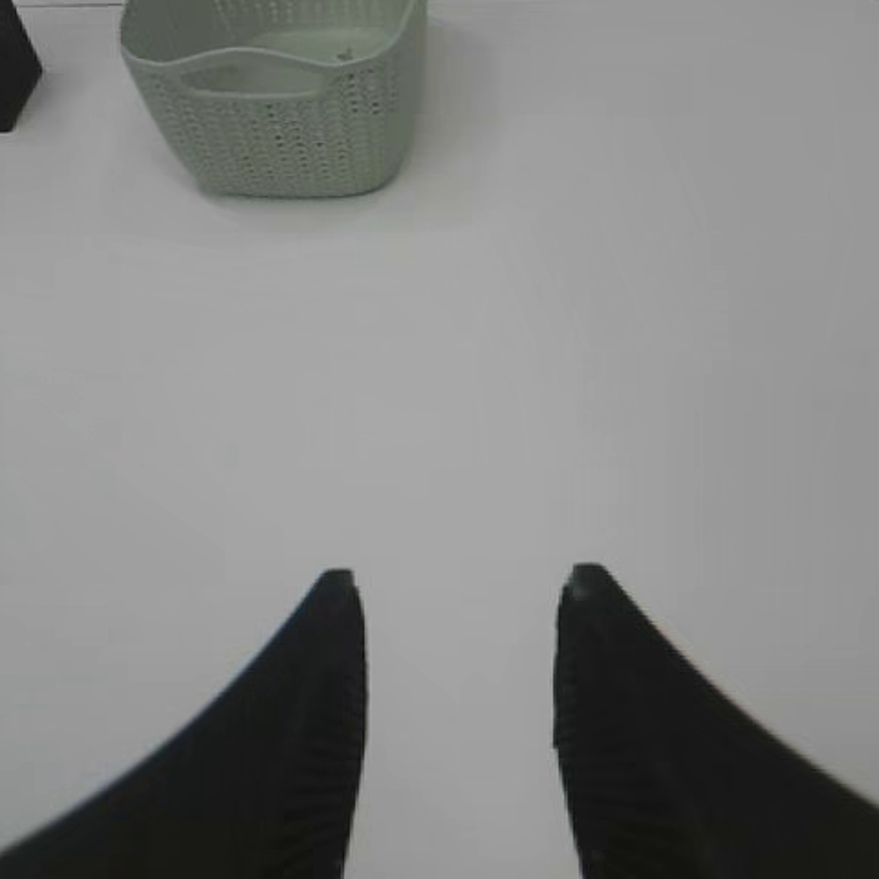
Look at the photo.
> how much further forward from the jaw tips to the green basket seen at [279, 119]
38.6 centimetres.
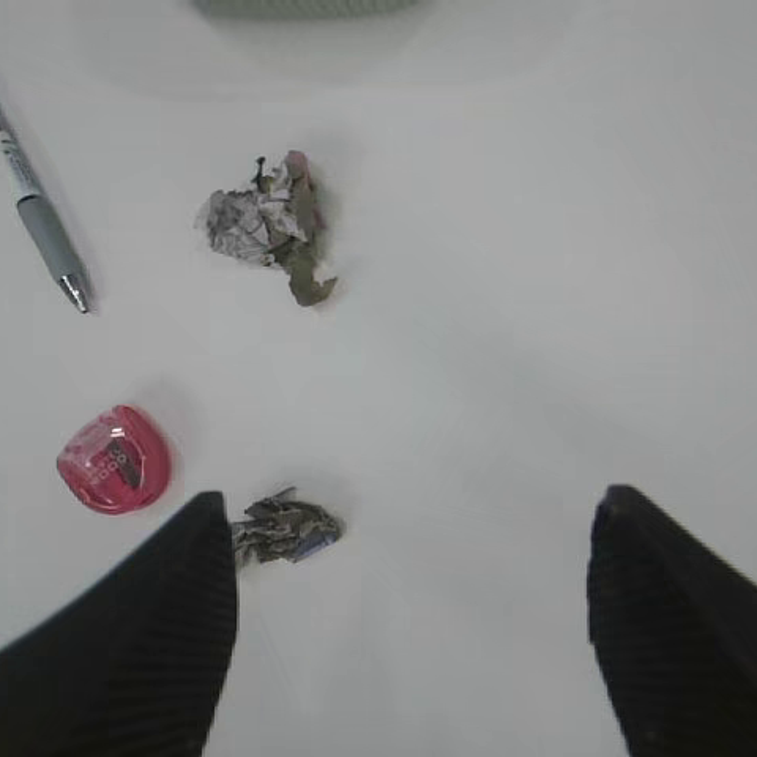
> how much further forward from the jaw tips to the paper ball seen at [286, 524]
14.9 centimetres.
